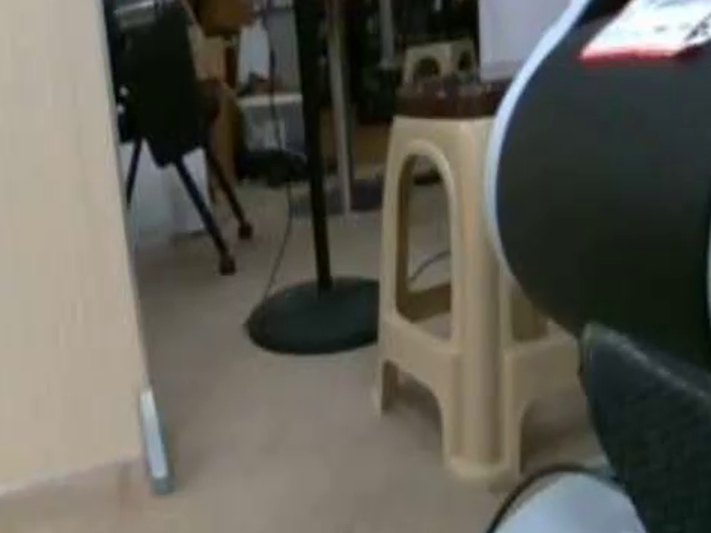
How much greater is the camera distance to point column 363, row 149 than to point column 280, row 369 (m)?
approximately 2.04 metres
Distance between point column 363, row 149 and point column 201, row 380 please
(Unit: m)
approximately 2.18 metres
Could you estimate how far point column 201, row 380 is from the camera (m)?
approximately 1.57 metres
